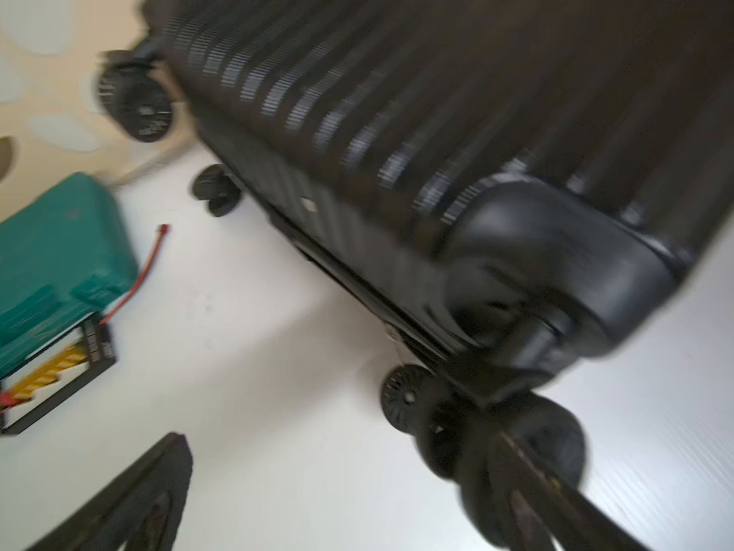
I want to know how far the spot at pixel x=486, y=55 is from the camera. 15.3 centimeters
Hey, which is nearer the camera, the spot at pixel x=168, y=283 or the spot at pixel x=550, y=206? The spot at pixel x=550, y=206
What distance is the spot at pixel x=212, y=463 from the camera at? 29.5 centimeters
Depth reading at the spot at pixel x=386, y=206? 14.6 centimeters
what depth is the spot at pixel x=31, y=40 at 32.8 centimeters
